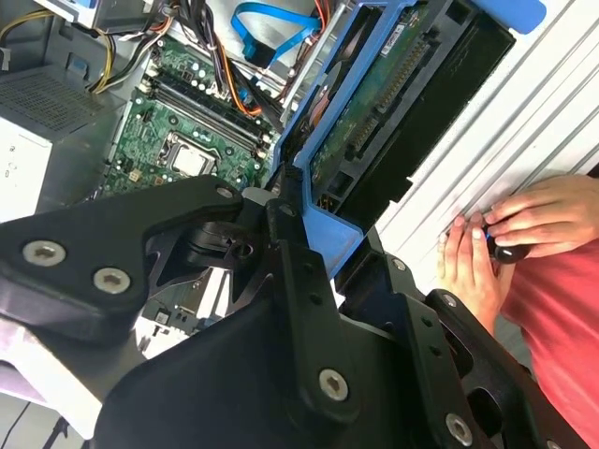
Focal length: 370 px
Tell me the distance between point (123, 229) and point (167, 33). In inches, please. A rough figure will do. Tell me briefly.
Roughly 16in.
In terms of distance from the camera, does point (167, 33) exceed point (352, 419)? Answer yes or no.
Yes.
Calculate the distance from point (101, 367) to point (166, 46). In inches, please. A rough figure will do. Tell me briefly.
Roughly 17in.
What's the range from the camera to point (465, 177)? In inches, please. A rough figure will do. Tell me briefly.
Somewhere near 19in.
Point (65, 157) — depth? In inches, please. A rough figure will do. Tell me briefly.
I'd estimate 14in.
